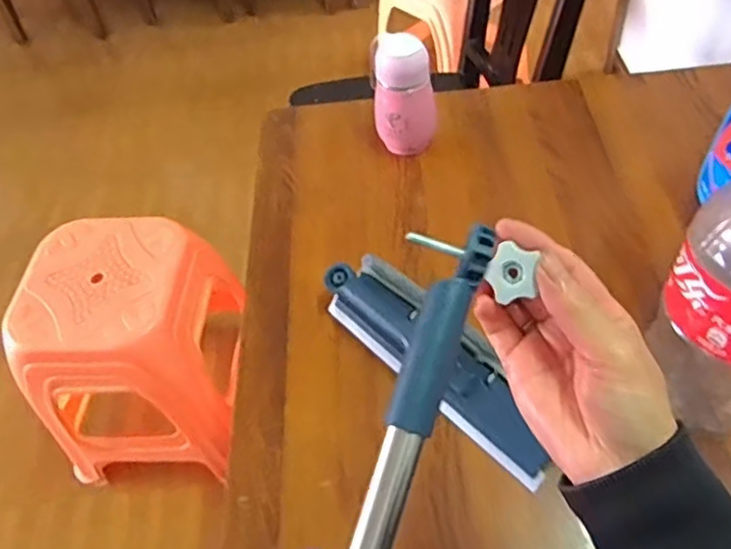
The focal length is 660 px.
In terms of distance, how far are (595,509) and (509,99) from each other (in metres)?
0.702

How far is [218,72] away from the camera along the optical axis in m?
2.354

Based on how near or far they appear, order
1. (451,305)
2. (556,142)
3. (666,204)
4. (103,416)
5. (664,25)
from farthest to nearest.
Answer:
(664,25)
(103,416)
(556,142)
(666,204)
(451,305)

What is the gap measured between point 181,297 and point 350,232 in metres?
0.473

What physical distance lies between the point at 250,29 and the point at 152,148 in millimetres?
620

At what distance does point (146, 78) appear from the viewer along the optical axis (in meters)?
2.418

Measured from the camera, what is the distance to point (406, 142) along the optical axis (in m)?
0.830

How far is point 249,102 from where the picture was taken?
2330mm

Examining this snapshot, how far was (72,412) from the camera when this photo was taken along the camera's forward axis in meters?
1.407

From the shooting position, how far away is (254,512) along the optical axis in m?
0.626

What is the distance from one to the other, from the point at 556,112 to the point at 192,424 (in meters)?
0.804

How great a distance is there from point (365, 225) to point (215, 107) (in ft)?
5.396

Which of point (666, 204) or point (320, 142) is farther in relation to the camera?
point (320, 142)

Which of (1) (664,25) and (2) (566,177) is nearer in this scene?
(2) (566,177)

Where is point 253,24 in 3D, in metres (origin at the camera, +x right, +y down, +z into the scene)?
(-0.425, -0.958, 2.474)

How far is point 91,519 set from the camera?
1.477 metres

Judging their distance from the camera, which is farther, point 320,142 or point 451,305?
point 320,142

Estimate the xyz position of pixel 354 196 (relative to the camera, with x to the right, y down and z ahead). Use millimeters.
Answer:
(-13, -102, 834)

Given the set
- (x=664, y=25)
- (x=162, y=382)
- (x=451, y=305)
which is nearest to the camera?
(x=451, y=305)

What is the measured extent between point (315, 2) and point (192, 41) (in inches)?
19.97

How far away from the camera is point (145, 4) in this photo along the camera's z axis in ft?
8.599

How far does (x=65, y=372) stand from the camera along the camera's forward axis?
44.87 inches

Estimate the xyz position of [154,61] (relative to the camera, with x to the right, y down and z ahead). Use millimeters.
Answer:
(-781, -800, 2447)
